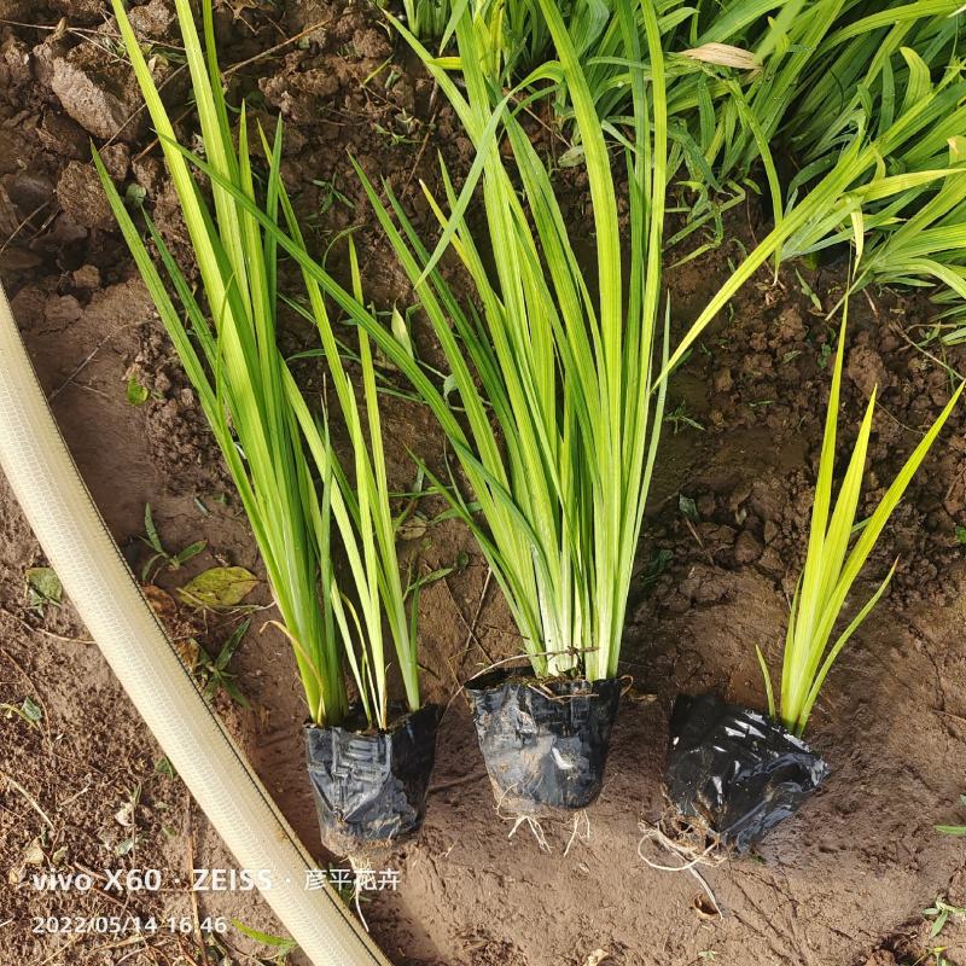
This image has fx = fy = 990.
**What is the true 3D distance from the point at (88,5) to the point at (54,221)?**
5.5 inches

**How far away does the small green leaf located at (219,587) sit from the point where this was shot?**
25.8 inches

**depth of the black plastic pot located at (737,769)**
24.3 inches

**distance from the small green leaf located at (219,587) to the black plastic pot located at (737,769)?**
13.8 inches

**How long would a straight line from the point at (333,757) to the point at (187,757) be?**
3.7 inches

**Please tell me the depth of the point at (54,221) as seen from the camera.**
25.3 inches

